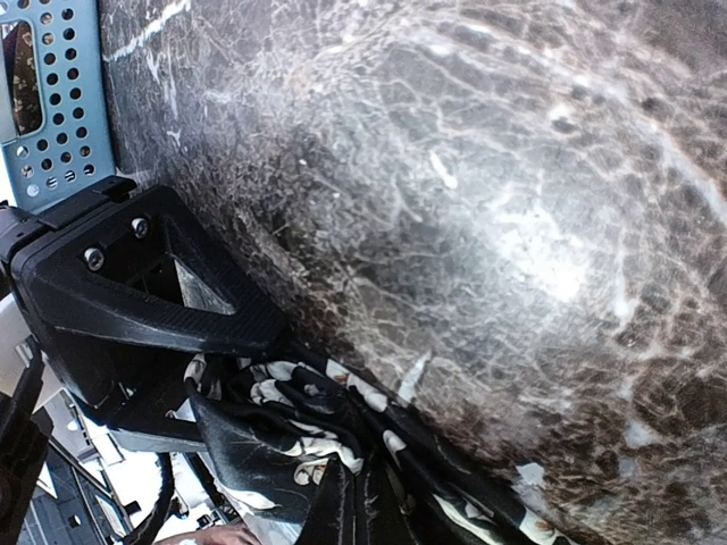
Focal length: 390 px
For the TCP to aim directly at the blue basket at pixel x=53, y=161, the required in-plane correction is 8.5 inches left and 2.6 inches up.
Only counting the approach direction, the blue basket is forward of the fingertip plane by 6.5 inches.
